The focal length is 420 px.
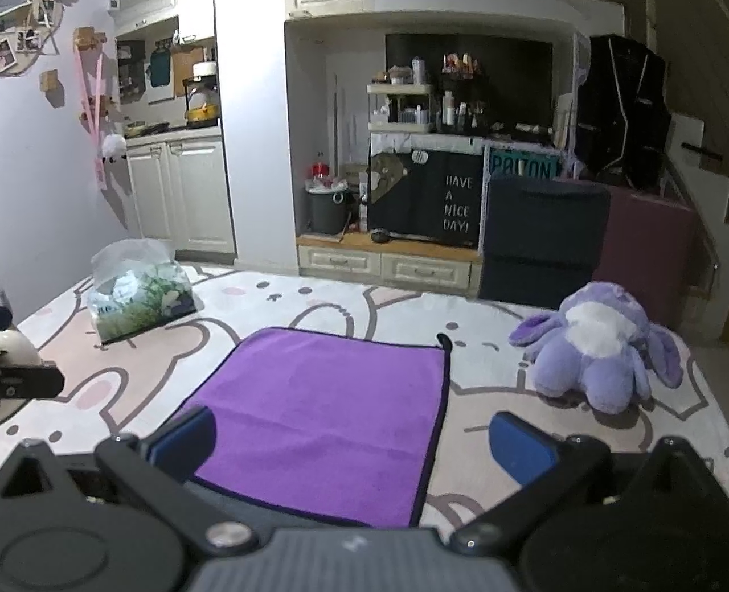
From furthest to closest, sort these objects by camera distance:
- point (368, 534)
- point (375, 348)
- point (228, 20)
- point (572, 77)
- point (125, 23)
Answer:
1. point (125, 23)
2. point (228, 20)
3. point (572, 77)
4. point (375, 348)
5. point (368, 534)

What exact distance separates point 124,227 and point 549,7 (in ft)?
6.571

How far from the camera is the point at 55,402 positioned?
46.1 centimetres

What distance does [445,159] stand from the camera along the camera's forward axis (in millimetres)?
2085

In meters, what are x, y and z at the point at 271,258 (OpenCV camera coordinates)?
(-0.571, -0.237, 2.577)

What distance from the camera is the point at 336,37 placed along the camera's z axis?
89.10 inches

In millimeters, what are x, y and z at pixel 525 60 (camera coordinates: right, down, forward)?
(913, -1338, 2005)

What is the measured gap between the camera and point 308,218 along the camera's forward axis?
2.510m

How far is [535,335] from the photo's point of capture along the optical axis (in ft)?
1.867

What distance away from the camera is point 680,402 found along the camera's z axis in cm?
44.8

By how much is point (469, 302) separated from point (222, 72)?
214.0cm

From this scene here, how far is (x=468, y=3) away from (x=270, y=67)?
107.8 cm

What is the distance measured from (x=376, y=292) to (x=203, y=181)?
2159 mm

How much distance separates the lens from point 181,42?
2.094 m

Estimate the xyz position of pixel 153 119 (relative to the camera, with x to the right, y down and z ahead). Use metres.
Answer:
(-1.649, -1.416, 2.839)

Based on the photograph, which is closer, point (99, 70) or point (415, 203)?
point (99, 70)

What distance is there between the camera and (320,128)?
248.7 cm

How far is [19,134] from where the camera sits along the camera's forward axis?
2.618ft

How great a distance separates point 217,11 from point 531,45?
1.775 metres

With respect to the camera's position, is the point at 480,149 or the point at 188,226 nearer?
the point at 480,149

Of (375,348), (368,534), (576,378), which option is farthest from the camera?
(375,348)

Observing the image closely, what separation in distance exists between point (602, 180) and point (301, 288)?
1706 mm

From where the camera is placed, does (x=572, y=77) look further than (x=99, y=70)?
Yes
